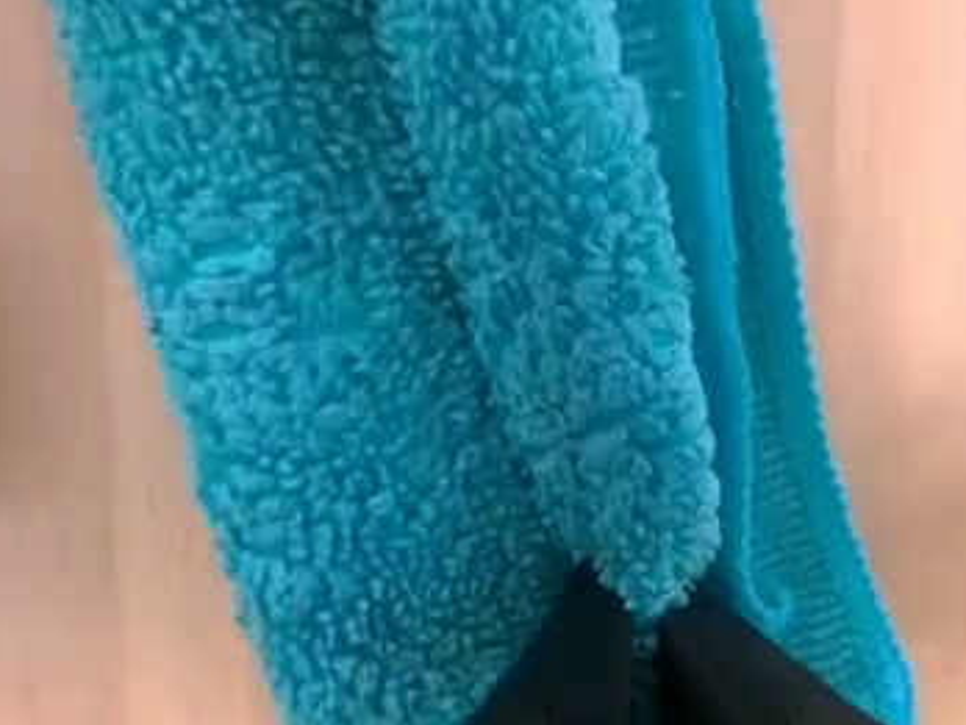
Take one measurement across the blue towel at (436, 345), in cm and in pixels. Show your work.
Real size ≈ 7.4 cm
Edges: (178, 403), (796, 265)
Apparent size = √((796 − 178)² + (403 − 265)²) = 633 px
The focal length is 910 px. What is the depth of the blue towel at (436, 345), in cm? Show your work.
Distance from the camera = focal length × real size / apparent size = 910 × 7.4 / 633 = 10.6 cm
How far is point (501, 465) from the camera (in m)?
0.104
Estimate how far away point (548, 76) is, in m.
0.092
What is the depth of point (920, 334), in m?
0.114
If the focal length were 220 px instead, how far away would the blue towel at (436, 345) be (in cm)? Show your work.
Distance from the camera = focal length × real size / apparent size = 220 × 7.4 / 633 = 2.6 cm
